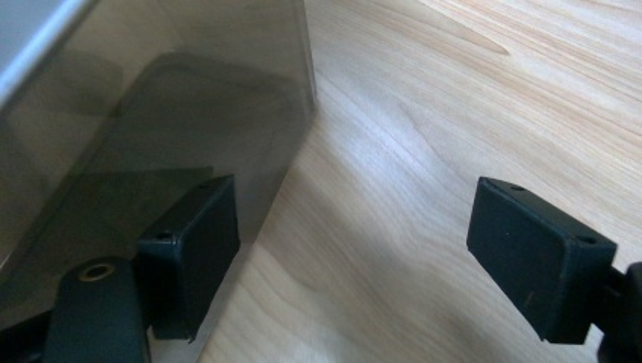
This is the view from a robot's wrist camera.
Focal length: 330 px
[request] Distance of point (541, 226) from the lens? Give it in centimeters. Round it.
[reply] Estimated at 7 centimeters.
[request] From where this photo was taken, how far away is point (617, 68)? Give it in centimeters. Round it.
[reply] The camera is 16 centimeters from point (617, 68).
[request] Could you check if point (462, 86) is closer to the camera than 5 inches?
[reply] no
